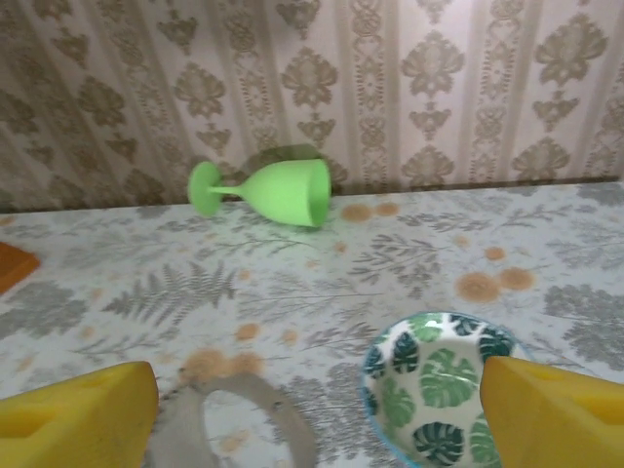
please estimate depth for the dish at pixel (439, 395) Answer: Roughly 12 in from the viewpoint.
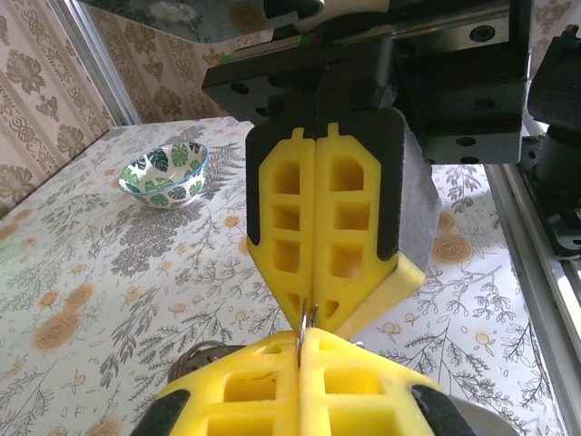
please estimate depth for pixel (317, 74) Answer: Roughly 4 in from the viewpoint.
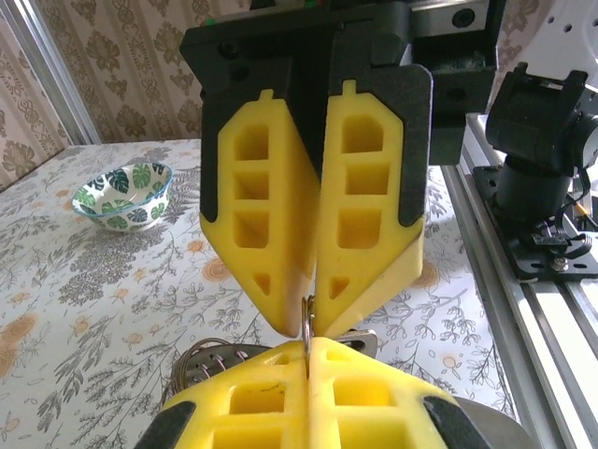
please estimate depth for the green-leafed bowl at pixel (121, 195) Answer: Roughly 20 in from the viewpoint.
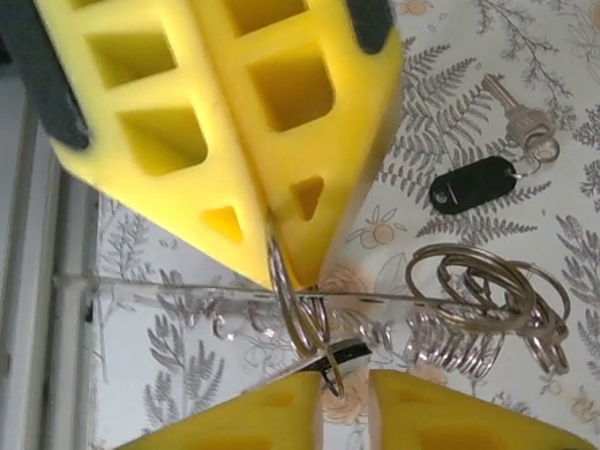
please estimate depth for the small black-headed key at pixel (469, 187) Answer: Roughly 10 in from the viewpoint.
